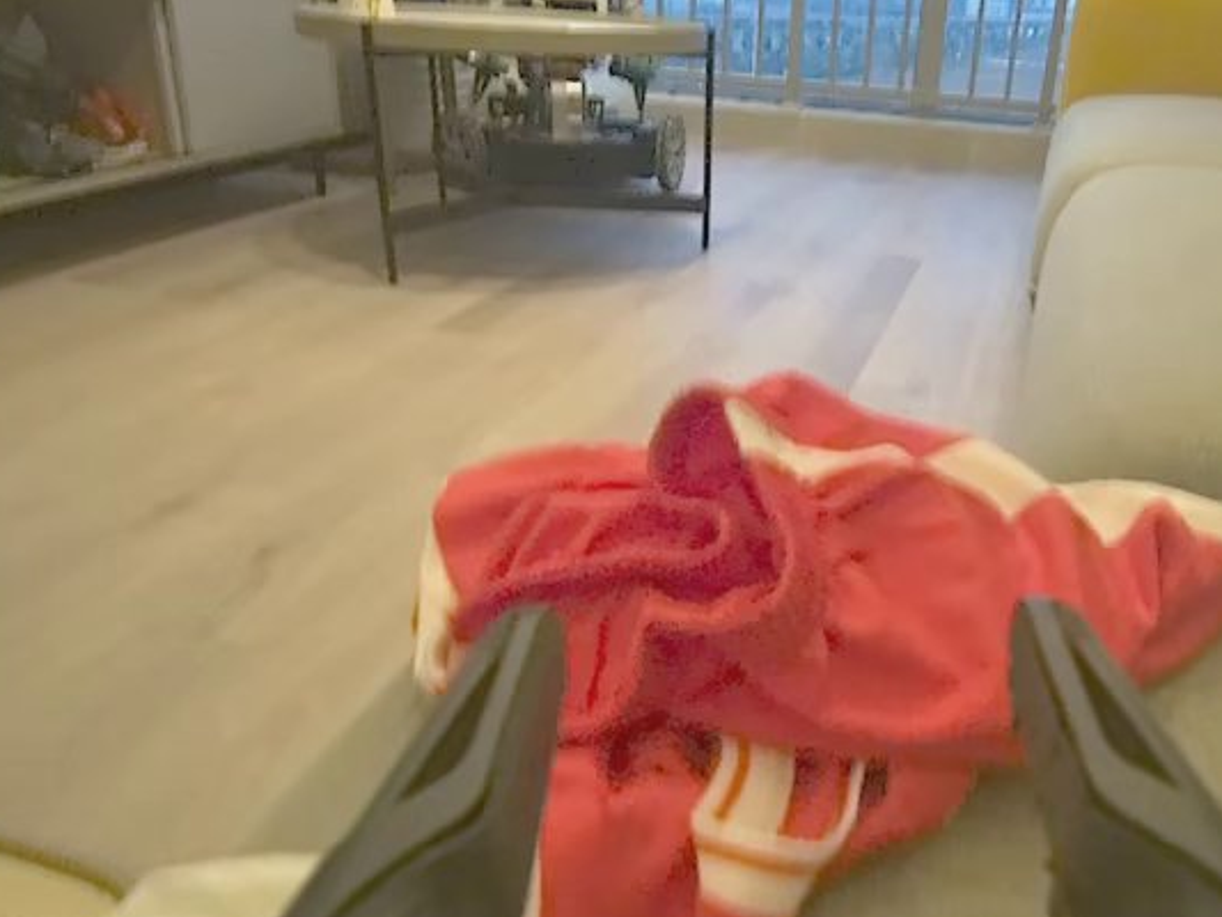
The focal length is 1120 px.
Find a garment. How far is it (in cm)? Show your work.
Pixel: (782, 558)
Edge pixels: (711, 388), (873, 851)
Apparent span = √((873 - 711)² + (851 - 388)²) = 491 px
Actual span ≈ 14.4 cm
Distance = focal length · actual span / apparent span = 1120 · 14.4 / 491 = 32.8 cm
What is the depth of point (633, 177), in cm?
290.3
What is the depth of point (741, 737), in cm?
30.2
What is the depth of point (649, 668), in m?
0.293
